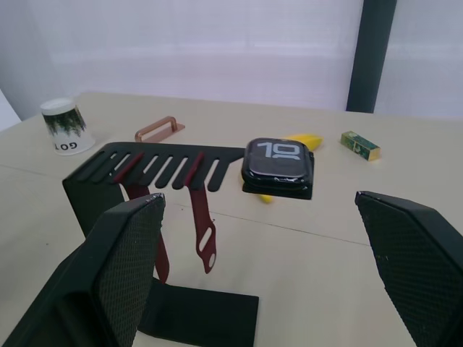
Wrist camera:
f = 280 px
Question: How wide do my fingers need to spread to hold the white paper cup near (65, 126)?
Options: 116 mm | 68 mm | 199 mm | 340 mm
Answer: 68 mm

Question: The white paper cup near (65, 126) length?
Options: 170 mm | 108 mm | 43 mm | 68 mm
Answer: 108 mm

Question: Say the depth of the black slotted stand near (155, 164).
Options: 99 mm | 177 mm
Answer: 177 mm

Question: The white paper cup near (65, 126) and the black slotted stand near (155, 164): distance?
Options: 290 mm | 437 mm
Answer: 437 mm

